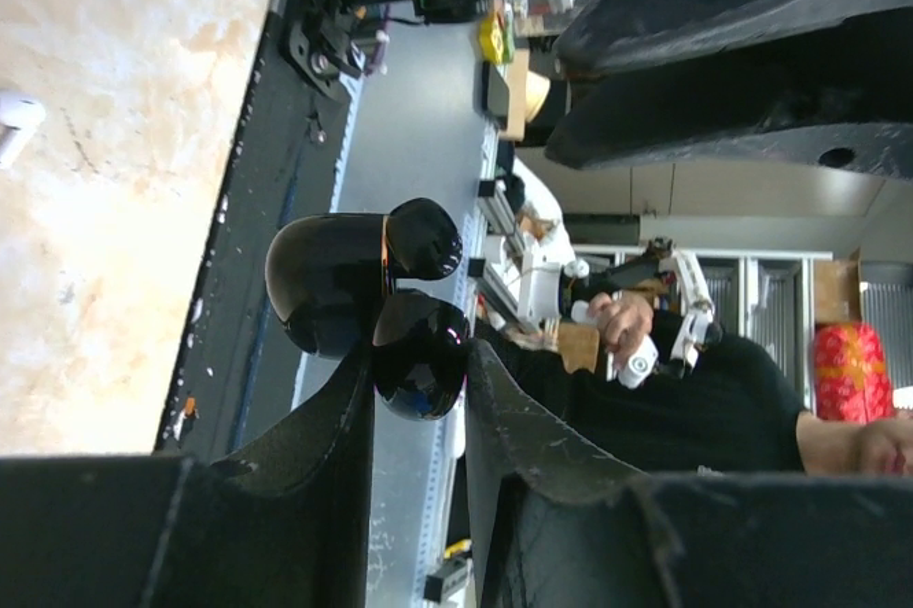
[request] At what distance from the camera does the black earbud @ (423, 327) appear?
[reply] about 0.123 meters
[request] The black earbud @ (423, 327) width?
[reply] about 0.020 meters
